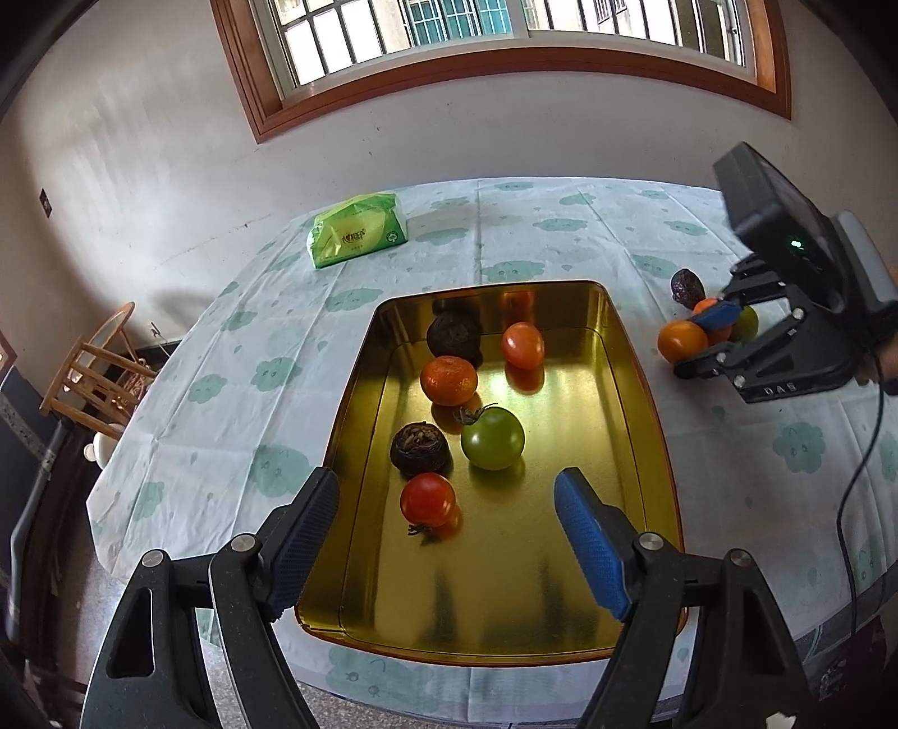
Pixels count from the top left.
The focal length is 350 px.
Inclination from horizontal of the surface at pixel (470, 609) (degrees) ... 0°
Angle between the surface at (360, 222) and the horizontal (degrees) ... 64°
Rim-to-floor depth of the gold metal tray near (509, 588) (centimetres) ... 4.4 centimetres
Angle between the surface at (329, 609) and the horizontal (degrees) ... 87°
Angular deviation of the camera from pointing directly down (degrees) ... 45°
